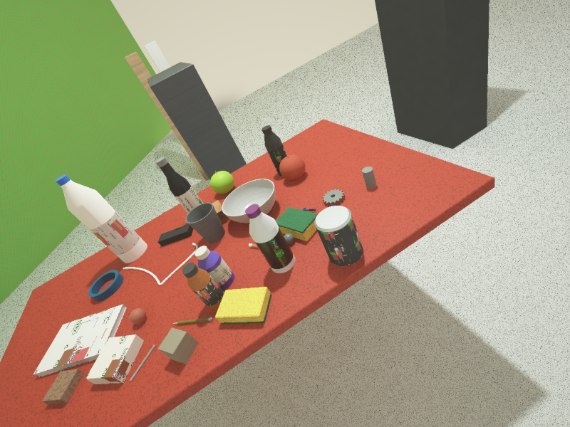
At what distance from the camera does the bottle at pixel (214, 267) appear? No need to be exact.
The camera is 0.66 metres from the bottle at pixel (214, 267).
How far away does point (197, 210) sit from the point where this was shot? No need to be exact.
About 0.87 metres.
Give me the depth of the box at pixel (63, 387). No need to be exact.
Estimated at 0.63 metres.
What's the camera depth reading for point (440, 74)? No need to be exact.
Its depth is about 1.62 metres.
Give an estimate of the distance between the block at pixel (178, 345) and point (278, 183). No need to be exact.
Somewhere around 0.57 metres.
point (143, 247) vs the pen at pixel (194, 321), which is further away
The farther one is point (143, 247).
